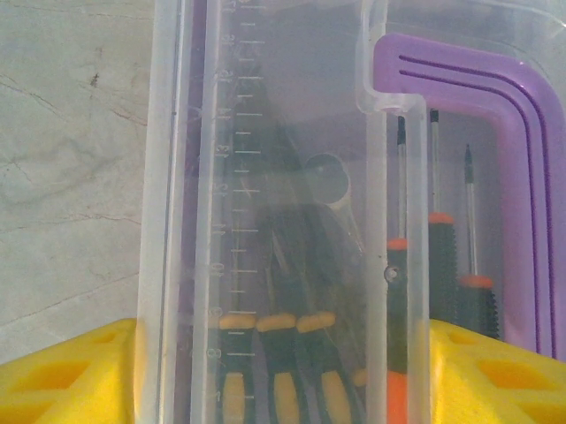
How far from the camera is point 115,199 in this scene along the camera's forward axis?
0.191 m

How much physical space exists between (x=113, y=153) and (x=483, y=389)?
19.4cm

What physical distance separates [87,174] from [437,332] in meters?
0.186

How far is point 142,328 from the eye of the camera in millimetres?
92

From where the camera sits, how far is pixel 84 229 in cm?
18.8

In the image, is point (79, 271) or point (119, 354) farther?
point (79, 271)

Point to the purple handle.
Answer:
(495, 97)

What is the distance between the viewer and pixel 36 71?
7.43 inches

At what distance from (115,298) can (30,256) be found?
50 mm

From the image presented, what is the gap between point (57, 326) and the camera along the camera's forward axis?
7.23 inches

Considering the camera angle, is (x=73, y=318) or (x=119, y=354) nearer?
(x=119, y=354)

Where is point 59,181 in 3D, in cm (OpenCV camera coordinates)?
(-11.9, -1.7, 18.8)

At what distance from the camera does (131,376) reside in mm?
85

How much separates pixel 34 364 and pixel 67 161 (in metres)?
0.148

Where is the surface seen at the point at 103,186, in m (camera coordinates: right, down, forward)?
(-0.097, -0.015, 0.191)

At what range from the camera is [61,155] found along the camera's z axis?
0.618ft

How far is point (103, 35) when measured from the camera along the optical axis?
0.195m
